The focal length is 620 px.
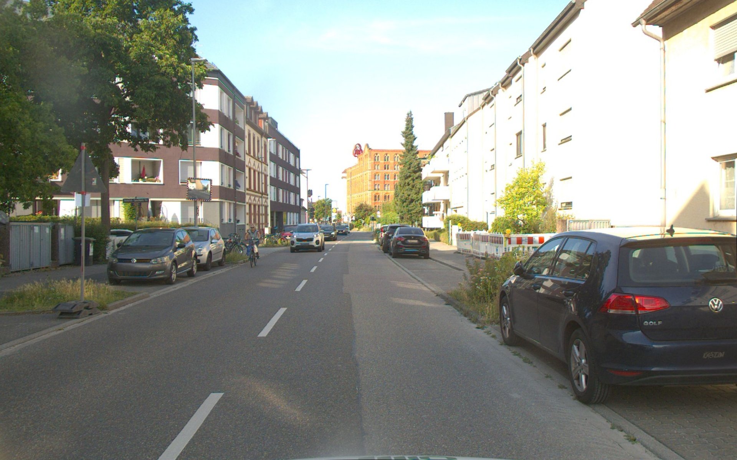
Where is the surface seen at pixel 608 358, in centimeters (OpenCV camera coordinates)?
(189, 102, 498)

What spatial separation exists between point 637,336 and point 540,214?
27.0 metres

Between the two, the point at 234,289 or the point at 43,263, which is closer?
the point at 234,289

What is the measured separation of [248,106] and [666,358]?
6116cm

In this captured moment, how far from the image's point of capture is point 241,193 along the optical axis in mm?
58386

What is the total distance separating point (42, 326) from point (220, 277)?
8.98m

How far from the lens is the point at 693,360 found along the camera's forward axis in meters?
4.71

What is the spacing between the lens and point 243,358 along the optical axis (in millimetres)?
7118

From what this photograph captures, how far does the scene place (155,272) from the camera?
1601cm

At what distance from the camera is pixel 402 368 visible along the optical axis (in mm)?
6689

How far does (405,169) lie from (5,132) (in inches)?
2378

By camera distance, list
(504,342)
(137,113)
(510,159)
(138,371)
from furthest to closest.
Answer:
(510,159) > (137,113) > (504,342) > (138,371)

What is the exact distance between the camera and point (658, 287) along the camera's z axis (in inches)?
192

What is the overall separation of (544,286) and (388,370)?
1.86 m

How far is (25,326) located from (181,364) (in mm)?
4301

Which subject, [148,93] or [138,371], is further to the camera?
[148,93]

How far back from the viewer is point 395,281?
17.2 meters

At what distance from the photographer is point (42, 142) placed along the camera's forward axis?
1959cm

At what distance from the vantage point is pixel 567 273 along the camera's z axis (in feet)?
20.5

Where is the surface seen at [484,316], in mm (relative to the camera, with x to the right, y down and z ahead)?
(1757, 1360, 9843)

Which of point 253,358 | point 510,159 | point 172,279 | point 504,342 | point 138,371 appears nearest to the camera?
point 138,371

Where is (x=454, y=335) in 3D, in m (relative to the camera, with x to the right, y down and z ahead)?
(1.12, 1.46, 8.68)

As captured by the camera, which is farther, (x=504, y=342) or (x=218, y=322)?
(x=218, y=322)
